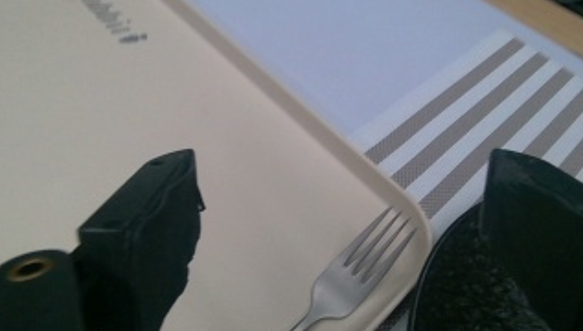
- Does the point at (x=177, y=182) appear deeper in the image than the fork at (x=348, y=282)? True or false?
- false
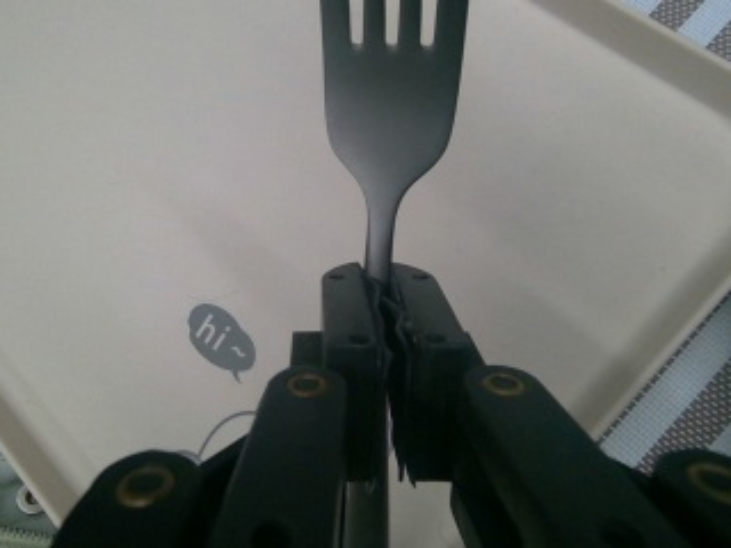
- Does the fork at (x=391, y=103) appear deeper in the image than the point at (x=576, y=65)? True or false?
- false
